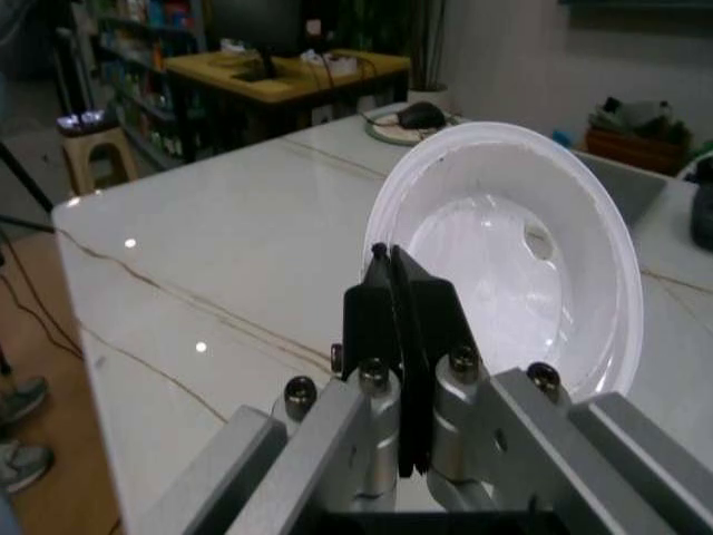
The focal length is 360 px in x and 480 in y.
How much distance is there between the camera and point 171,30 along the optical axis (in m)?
2.440

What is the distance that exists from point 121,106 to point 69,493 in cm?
318.9

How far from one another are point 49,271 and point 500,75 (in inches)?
109.50

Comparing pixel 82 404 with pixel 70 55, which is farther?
pixel 70 55

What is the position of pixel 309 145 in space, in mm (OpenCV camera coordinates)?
(-90, -187, 716)

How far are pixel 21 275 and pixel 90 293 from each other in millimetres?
2038

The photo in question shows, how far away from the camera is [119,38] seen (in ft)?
10.266

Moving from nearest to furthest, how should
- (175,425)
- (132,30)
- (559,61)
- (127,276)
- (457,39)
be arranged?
(175,425)
(127,276)
(559,61)
(457,39)
(132,30)

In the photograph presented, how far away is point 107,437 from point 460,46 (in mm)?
2714

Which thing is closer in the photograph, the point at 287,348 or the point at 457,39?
the point at 287,348

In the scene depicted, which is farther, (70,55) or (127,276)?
(70,55)

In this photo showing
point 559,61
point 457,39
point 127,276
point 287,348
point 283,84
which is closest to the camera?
point 287,348

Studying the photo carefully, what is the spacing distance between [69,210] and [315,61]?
1.175m

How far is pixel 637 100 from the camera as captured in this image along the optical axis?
182.8 centimetres

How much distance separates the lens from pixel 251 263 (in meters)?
0.423

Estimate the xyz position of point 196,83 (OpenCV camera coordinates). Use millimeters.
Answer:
(-690, -616, 1562)

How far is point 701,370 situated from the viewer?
0.960 feet

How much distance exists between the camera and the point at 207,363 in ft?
1.026

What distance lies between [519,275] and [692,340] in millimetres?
261

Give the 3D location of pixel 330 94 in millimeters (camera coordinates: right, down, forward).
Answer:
(-91, -505, 1371)

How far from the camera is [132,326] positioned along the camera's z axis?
351mm

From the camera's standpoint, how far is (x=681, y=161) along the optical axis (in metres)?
1.559

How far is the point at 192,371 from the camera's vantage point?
0.306 m
